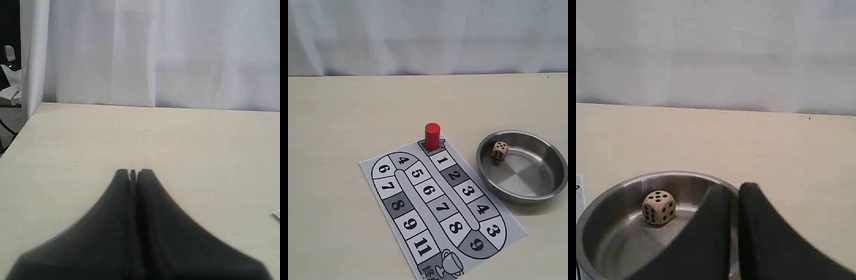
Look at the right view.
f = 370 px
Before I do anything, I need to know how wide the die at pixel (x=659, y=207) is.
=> 4.1 centimetres
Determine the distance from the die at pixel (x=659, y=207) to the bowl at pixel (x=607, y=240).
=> 6.4 centimetres
